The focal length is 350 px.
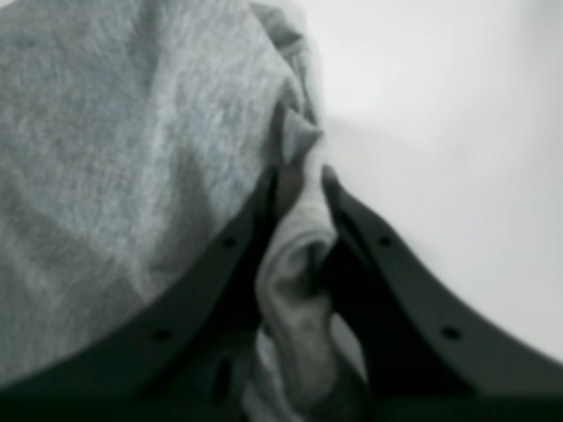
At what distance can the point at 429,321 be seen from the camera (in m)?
0.060

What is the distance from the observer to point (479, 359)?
2.04 inches

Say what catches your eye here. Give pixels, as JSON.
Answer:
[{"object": "shirt", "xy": [91, 139]}]

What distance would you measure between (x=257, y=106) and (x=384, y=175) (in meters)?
0.057

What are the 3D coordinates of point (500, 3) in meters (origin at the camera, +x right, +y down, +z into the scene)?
(0.081, -0.077, 0.122)

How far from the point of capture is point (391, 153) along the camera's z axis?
0.139m

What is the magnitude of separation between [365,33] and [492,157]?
73mm

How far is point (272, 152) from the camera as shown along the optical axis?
128 mm

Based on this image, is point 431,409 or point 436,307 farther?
point 436,307

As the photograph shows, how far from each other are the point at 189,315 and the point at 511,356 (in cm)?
5.4

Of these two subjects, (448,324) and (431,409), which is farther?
(448,324)

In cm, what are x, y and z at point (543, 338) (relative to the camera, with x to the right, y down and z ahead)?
(9.4, 4.6, 11.8)

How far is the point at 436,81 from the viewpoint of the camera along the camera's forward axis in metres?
0.133

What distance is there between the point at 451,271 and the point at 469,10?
0.100m

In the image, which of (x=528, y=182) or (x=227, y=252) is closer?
(x=227, y=252)

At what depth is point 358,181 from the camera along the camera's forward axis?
0.145 m

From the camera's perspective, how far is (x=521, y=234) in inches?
4.71

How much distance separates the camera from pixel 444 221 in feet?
0.426
